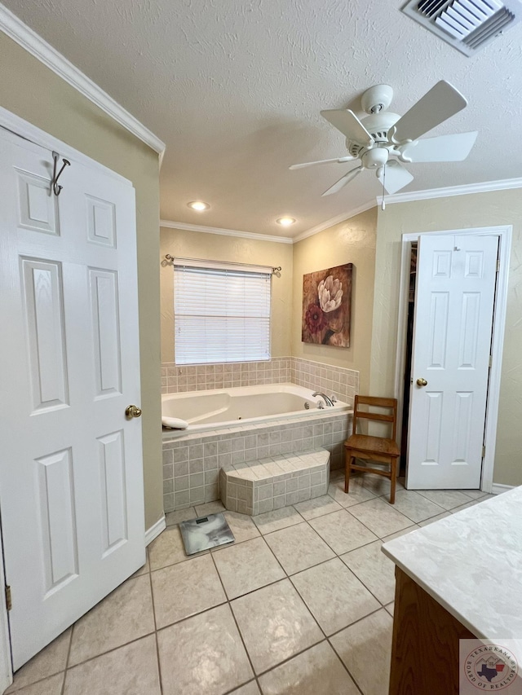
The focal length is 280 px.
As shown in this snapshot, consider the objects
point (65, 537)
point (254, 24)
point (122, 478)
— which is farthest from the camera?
point (122, 478)

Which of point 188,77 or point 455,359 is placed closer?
point 188,77

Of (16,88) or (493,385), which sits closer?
(16,88)

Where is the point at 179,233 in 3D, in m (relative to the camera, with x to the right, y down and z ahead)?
(-0.91, -1.29, 3.13)

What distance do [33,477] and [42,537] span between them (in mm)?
276

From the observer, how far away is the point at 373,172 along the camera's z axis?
199cm

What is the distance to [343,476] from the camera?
8.55 feet

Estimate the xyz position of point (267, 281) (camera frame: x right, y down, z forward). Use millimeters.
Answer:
(80, -863, 3637)

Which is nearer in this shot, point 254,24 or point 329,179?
point 254,24

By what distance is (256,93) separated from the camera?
1325 millimetres

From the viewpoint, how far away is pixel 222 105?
55.1 inches

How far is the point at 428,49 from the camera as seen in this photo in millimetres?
1106

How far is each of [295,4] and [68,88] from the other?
101 cm

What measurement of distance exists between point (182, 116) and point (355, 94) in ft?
2.90

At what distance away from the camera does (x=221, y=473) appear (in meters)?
2.18

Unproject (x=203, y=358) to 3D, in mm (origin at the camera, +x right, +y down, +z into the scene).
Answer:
(-696, 138, 3371)

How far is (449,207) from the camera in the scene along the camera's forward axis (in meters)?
2.30

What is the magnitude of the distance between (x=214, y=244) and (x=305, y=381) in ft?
6.63

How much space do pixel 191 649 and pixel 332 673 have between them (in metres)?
0.59

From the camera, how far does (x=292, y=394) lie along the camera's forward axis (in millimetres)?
3420

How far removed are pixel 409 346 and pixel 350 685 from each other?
236cm

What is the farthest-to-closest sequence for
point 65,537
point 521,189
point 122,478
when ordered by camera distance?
1. point 521,189
2. point 122,478
3. point 65,537

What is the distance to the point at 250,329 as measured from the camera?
3.61 meters
